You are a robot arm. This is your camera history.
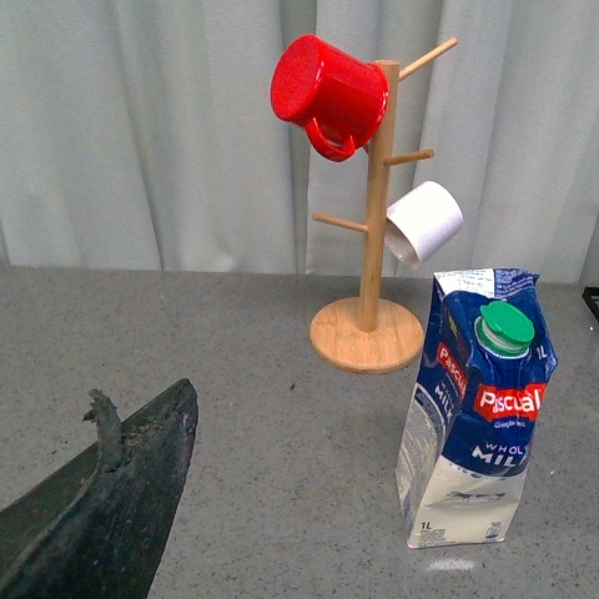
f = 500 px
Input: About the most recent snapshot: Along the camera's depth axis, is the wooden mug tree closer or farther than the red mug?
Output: farther
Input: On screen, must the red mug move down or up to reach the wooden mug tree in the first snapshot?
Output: down
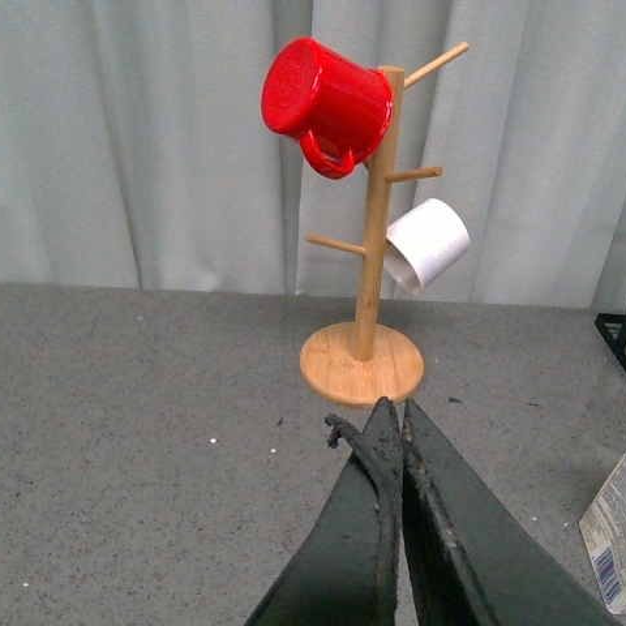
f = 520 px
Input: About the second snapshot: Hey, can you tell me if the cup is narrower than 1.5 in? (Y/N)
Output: N
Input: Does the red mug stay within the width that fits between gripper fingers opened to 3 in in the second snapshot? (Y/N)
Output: N
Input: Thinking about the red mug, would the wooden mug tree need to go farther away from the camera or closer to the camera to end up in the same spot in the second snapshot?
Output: closer
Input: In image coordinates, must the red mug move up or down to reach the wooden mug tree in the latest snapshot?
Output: down
